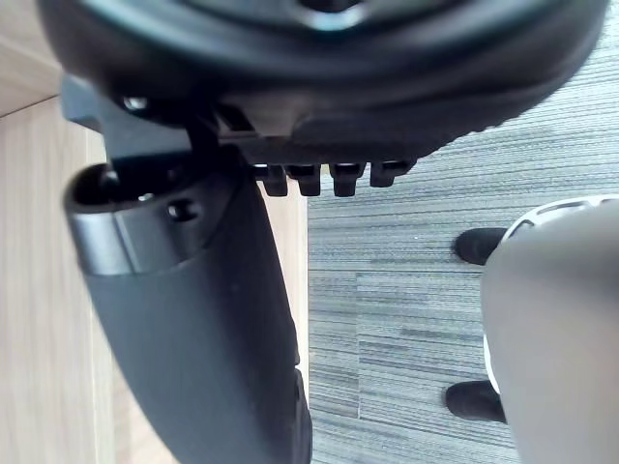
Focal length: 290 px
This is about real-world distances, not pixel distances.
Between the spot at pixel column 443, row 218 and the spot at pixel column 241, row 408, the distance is 57 cm.
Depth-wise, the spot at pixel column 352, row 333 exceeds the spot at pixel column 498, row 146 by 11 cm.
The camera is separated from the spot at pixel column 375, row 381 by 62 cm.
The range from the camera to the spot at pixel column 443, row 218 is 57 cm.
